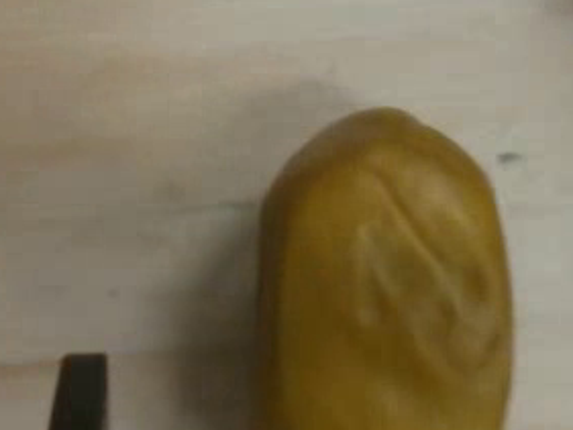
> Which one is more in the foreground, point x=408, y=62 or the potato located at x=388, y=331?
Going with the potato located at x=388, y=331.
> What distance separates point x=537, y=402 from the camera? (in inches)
It's about 11.3 inches away.
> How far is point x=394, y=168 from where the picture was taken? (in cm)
It's 24.0 centimeters away.
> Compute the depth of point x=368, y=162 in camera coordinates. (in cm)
Its depth is about 24.0 centimeters.
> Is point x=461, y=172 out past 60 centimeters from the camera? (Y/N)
N.
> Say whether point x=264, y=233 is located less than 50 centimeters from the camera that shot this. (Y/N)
Y.
